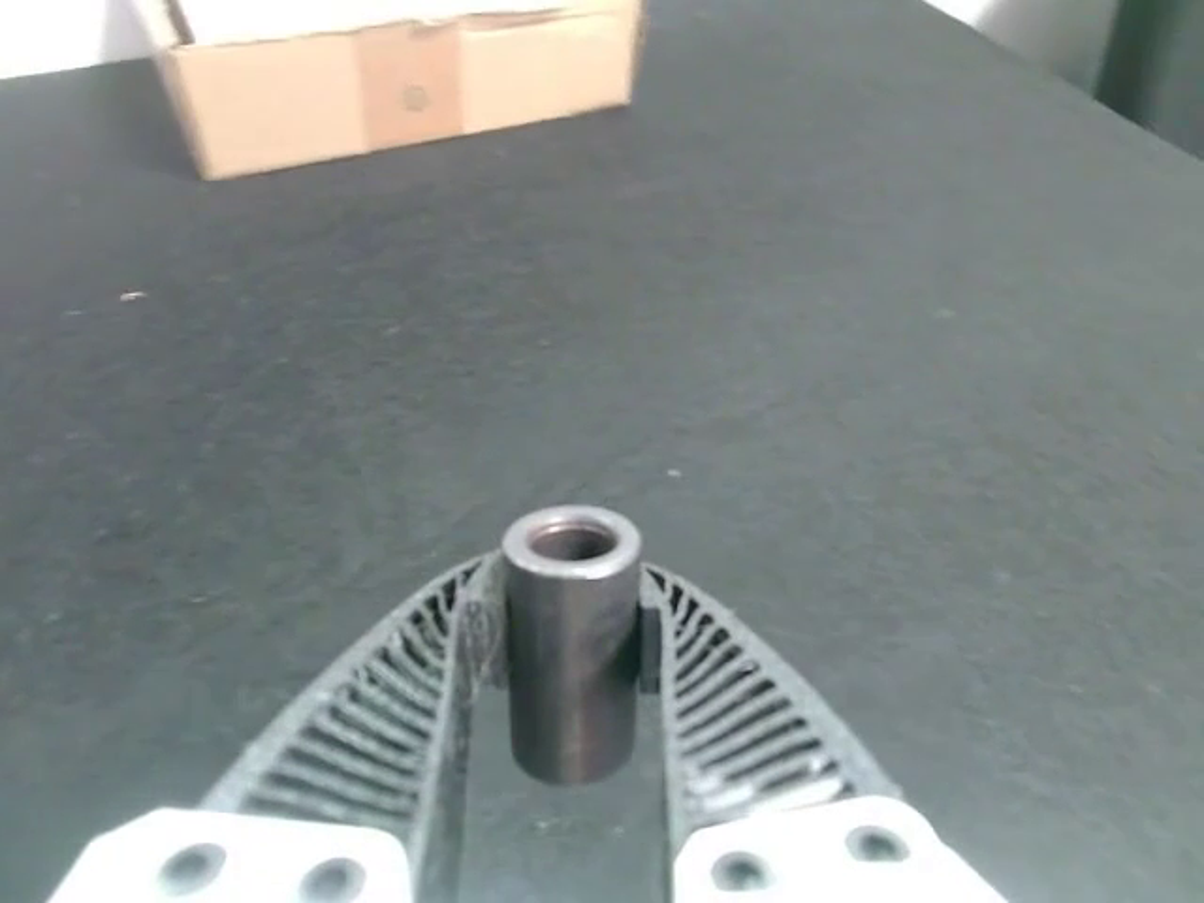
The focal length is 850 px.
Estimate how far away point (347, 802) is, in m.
0.085
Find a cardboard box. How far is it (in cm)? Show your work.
Location: (394, 78)
Opposite edges: (166, 89), (633, 89)
Span in pixels = 633 - 166 = 467 px
Actual span ≈ 19.3 cm
Depth = focal length × actual span / span in pixels = 850 × 19.3 / 467 = 35.1 cm
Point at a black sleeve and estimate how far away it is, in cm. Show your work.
Location: (572, 638)
Opposite edges: (571, 506), (571, 783)
Span in pixels = 783 - 506 = 277 px
Actual span ≈ 4.1 cm
Depth = focal length × actual span / span in pixels = 850 × 4.1 / 277 = 12.6 cm
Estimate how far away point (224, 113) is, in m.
0.308
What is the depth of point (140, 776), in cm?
19.1
